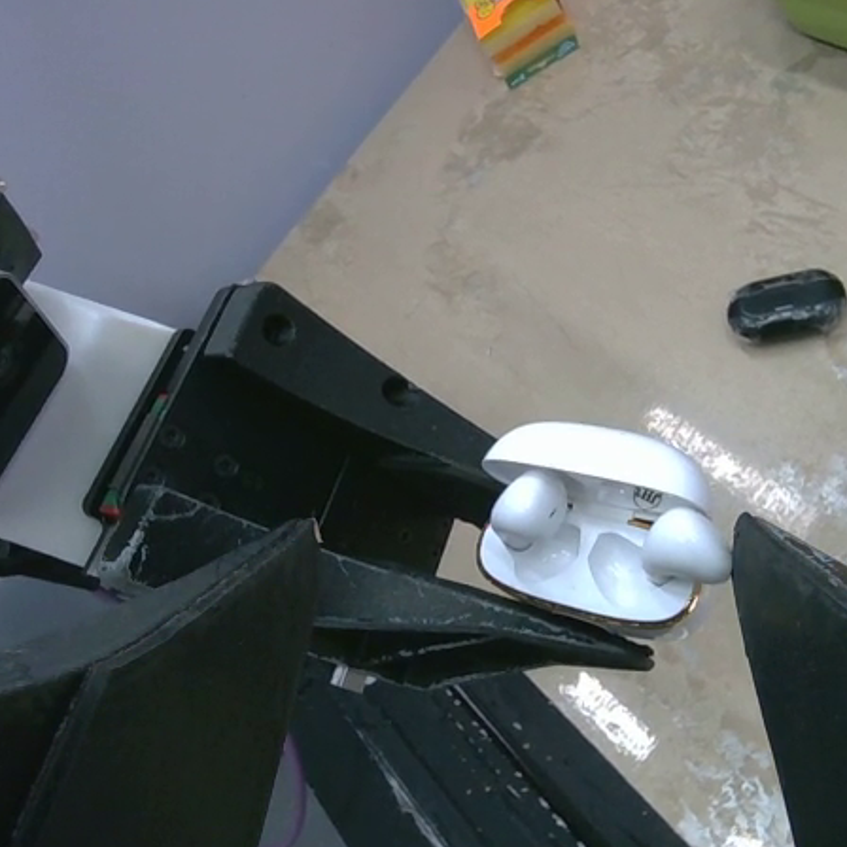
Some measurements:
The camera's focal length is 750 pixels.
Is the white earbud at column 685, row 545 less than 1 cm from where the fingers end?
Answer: No
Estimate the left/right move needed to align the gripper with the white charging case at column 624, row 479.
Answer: From here, 2.1 cm to the right.
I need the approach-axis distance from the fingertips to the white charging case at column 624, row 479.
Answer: 0.9 cm along the approach axis.
